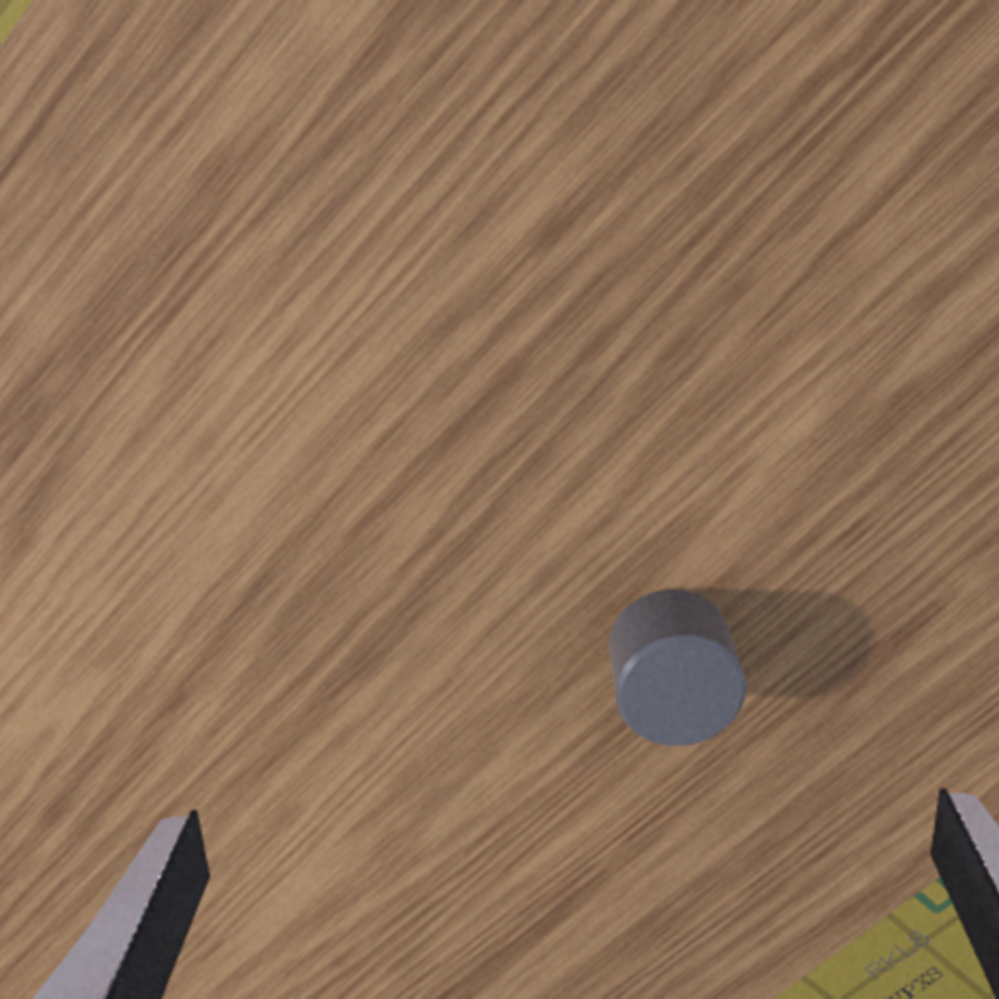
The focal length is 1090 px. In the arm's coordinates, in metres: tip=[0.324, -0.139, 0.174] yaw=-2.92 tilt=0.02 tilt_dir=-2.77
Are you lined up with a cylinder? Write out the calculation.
Cylinder: at (675, 669)
Spot straight below the gripper: (548, 449)
Offset right in the picture: about 0.023 m
Offset up in the picture: about -0.039 m
Picture right, in the arm's axes = (cos(yaw), sin(yaw)) = (cos(-2.92), sin(-2.92)) = (-0.976, -0.220)
Picture up, in the arm's axes = (-sin(yaw), cos(yaw)) = (0.220, -0.976)
Move = offset right * picture right + offset up * picture up = 0.023 * (-0.976, -0.220) + (-0.039) * (0.220, -0.976) = (-0.031, 0.033) m
Target = tip + move = (0.324, -0.139) + (-0.031, 0.033) = (0.293, -0.106) m
Distance to move = sqrt((-0.031)^2 + 0.033^2) = 0.045 m
Lined up (within 0.02 m)? 0.045 >= 0.02, so no
